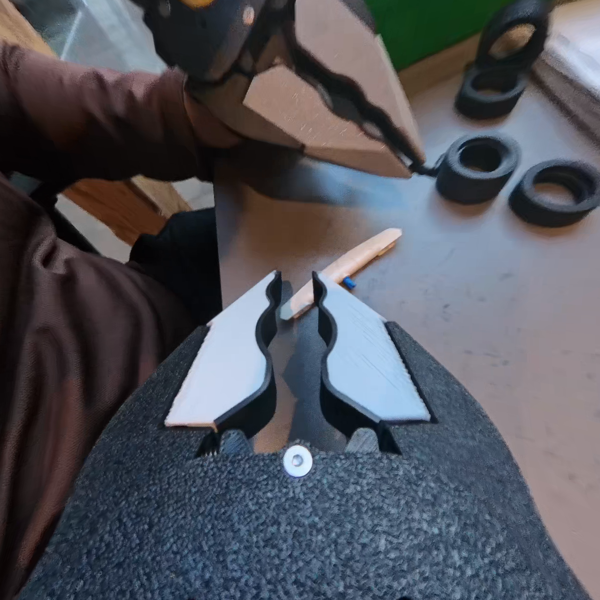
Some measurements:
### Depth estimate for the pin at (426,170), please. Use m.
Estimated at 0.146 m.

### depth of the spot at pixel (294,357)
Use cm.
16.2 cm from the camera.

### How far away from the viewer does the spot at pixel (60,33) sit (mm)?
I'd estimate 2475 mm.

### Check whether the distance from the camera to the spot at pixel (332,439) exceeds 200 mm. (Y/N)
N

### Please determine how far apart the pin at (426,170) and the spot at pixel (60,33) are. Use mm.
Around 4222 mm.

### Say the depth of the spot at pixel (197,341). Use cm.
It's roughly 8.7 cm from the lens.

